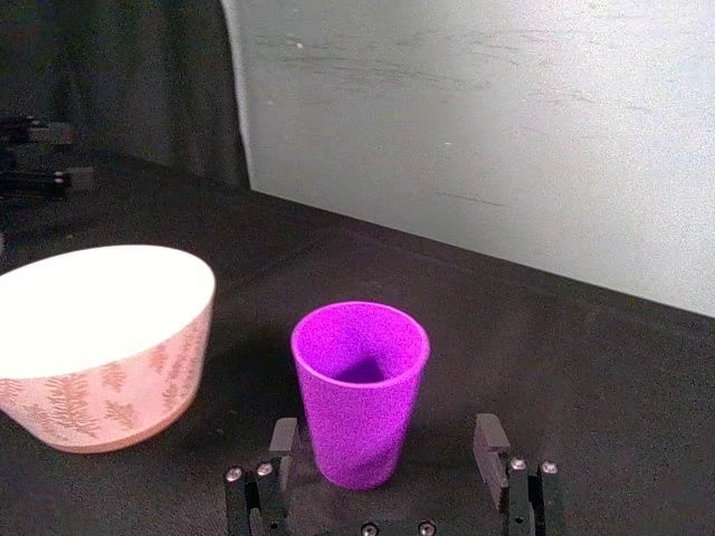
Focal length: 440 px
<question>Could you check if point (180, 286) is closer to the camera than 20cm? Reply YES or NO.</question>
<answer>NO</answer>
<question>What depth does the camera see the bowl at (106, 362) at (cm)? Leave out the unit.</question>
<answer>19.3</answer>
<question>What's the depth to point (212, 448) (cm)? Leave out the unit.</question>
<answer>25.3</answer>
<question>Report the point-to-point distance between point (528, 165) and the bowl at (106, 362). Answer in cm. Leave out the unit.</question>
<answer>66.5</answer>
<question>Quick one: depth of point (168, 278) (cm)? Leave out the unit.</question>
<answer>29.6</answer>
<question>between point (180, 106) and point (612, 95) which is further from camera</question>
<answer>point (180, 106)</answer>
